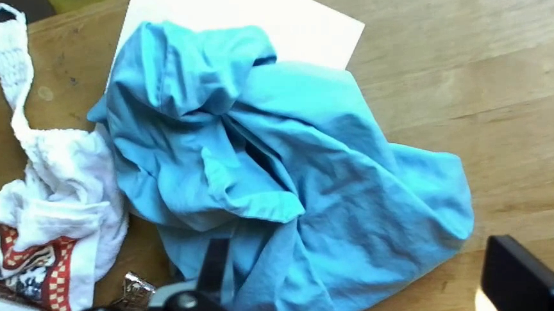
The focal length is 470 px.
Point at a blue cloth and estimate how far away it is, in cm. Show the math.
Location: (334, 174)
Edges: (115, 59), (407, 284)
Size in pixels = √((407 − 115)² + (284 − 59)²) = 369 px
Physical size ≈ 34.3 cm
Distance = focal length × physical size / size in pixels = 470 × 34.3 / 369 = 43.7 cm
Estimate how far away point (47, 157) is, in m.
0.447
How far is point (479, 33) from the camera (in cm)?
42.6
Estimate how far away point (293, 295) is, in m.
0.476
